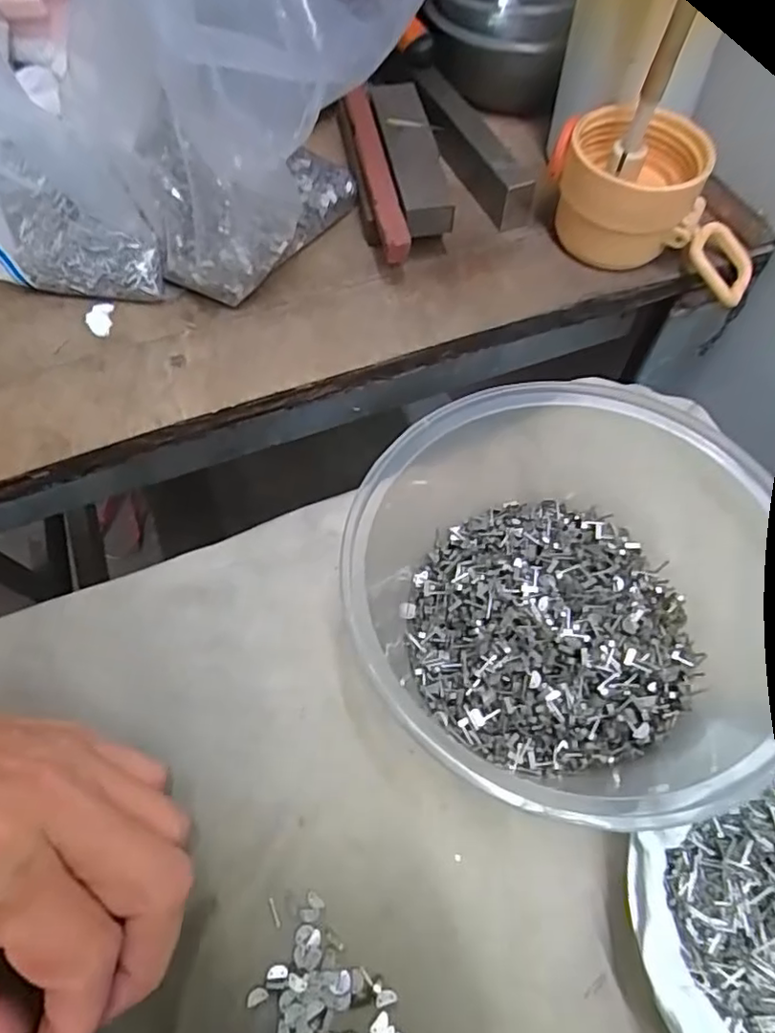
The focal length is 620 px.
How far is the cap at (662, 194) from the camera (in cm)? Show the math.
Edge pixels: (559, 242), (741, 243)
Real size ≈ 8.7 cm
Size in pixels = √((741 − 559)² + (243 − 242)²) = 182 px
Distance = focal length × real size / size in pixels = 620 × 8.7 / 182 = 29.6 cm
